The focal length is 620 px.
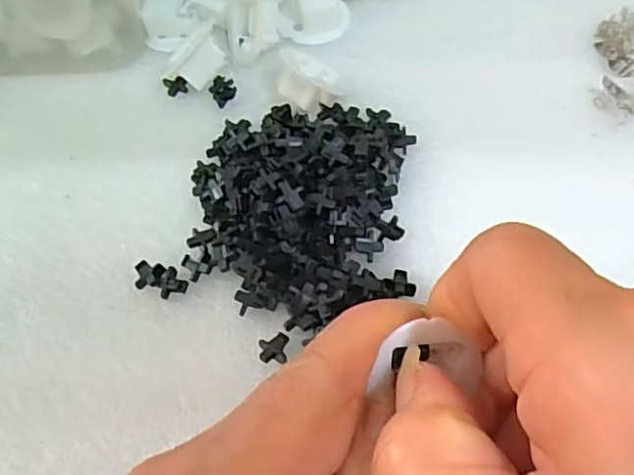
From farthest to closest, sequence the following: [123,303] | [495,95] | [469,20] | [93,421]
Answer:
[469,20], [495,95], [123,303], [93,421]

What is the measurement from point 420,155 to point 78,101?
0.481ft

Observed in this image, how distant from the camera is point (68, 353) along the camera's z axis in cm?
20.5

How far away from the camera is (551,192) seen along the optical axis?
0.739ft

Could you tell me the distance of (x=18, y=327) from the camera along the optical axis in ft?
0.697

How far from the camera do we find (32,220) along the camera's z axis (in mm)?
234

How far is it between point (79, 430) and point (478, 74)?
201 millimetres

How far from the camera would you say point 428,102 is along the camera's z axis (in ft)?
0.822

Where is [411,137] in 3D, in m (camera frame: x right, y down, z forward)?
(0.036, -0.038, 0.238)

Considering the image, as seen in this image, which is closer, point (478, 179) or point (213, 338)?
point (213, 338)

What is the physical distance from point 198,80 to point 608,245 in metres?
0.169

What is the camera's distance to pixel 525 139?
23.8 centimetres

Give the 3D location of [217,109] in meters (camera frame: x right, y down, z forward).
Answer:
(-0.041, -0.053, 0.254)

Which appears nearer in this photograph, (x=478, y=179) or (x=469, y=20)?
(x=478, y=179)

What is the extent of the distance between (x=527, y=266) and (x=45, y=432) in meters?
0.152

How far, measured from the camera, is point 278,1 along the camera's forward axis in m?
0.273

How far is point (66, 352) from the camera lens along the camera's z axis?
20.5cm

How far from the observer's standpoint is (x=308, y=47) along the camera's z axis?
27.0 centimetres

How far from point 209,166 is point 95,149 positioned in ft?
0.167

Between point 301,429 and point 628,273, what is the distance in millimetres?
139

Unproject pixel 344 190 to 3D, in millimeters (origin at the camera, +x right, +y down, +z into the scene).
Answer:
(10, -17, 219)

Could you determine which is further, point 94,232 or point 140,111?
point 140,111

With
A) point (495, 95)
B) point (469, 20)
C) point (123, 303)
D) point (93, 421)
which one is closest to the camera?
point (93, 421)
